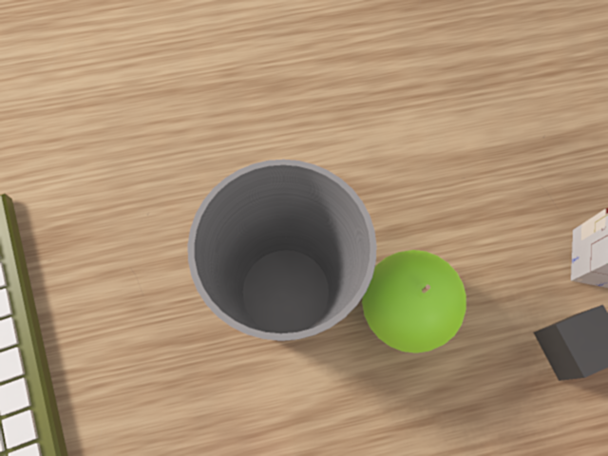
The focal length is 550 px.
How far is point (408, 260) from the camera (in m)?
0.31
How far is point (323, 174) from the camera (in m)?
0.27
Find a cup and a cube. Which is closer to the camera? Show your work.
Cup: at (281, 250), depth: about 36.2 cm
Cube: at (577, 344), depth: about 31.7 cm
Comparison: 31.7 < 36.2
Closer: cube
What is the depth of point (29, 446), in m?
0.31
